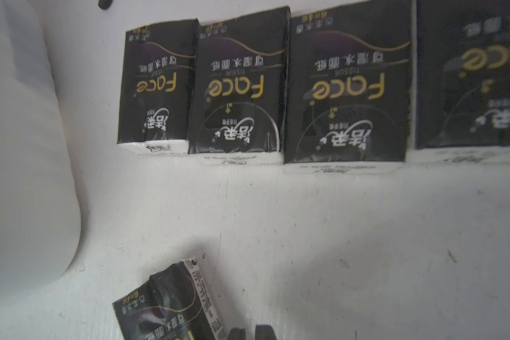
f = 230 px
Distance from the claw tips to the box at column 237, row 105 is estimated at 9.2 cm.
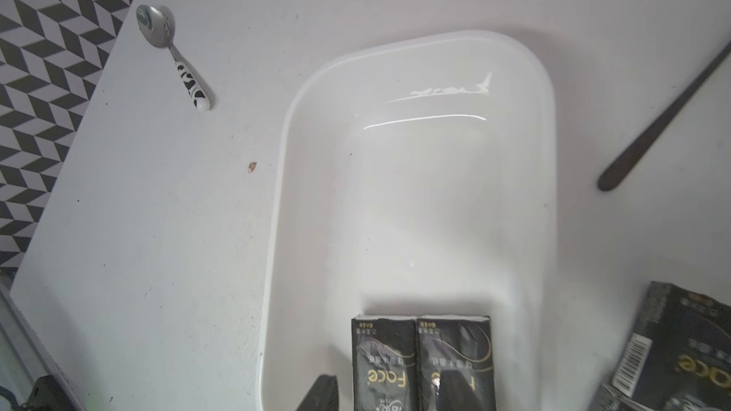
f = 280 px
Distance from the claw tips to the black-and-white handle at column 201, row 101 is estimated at 33.0 cm.
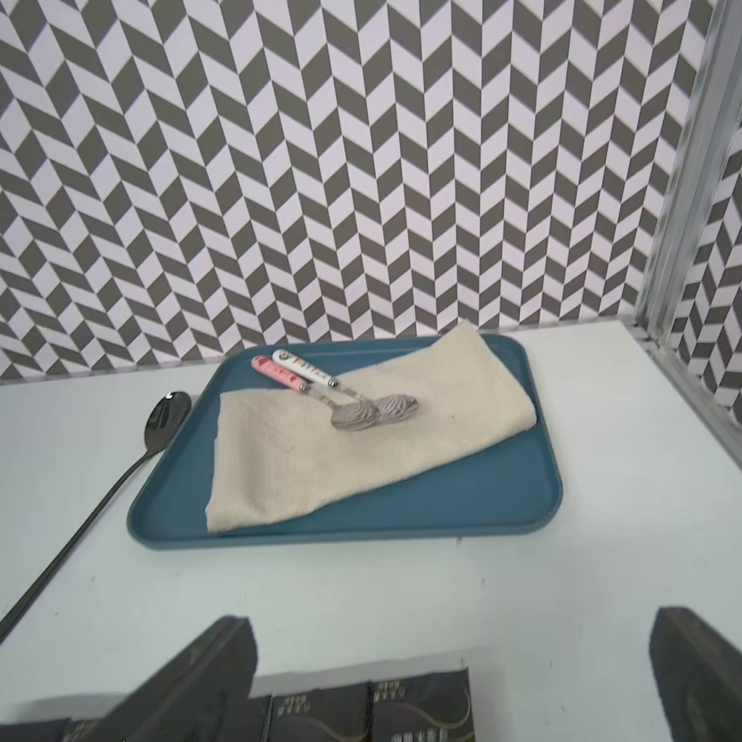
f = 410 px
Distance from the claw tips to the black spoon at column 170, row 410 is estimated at 35.3 cm.
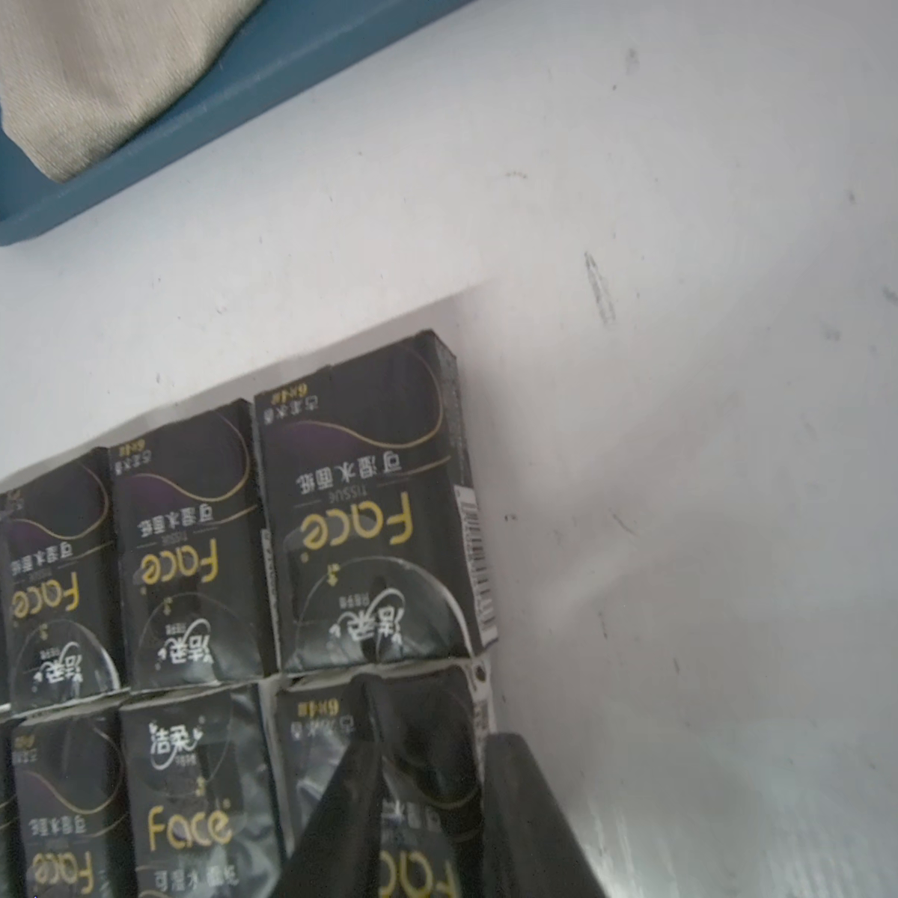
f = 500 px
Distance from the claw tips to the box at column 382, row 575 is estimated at 3.1 cm.
